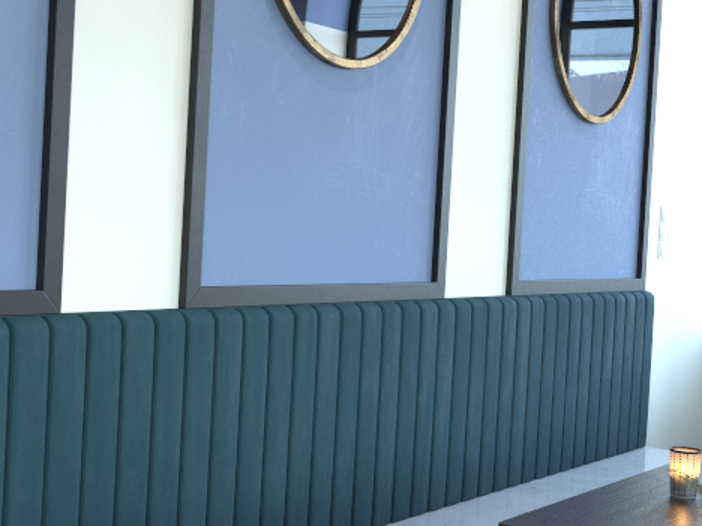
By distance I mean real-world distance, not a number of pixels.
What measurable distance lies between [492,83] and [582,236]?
989mm

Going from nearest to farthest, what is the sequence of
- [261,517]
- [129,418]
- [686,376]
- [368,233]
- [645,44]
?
[129,418] → [261,517] → [368,233] → [645,44] → [686,376]

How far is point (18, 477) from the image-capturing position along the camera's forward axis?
2903 mm

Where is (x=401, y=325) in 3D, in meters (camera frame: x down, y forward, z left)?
(0.20, 4.16, -0.16)

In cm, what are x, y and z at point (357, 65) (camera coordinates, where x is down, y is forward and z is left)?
(-59, 395, -2)

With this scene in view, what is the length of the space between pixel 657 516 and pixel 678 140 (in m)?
3.49

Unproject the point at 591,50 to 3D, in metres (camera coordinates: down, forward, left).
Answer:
(-0.86, 5.33, -0.97)

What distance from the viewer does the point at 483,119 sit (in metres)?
4.66

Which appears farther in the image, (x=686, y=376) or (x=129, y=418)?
(x=686, y=376)

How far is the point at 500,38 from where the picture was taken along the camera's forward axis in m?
4.72

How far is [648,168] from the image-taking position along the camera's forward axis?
588 cm

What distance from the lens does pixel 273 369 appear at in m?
3.63

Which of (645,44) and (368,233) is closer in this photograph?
(368,233)

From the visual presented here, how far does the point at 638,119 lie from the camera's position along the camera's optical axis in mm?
5807

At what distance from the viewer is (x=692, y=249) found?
255 inches

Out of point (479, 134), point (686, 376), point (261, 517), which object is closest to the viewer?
point (261, 517)

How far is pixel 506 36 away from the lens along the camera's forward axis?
4.76 m

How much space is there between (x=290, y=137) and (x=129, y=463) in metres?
1.07

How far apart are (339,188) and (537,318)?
1.29 metres

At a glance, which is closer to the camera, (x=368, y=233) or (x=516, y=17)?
(x=368, y=233)

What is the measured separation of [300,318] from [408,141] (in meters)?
0.84

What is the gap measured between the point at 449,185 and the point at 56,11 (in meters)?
1.79

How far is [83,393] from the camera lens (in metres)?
3.05
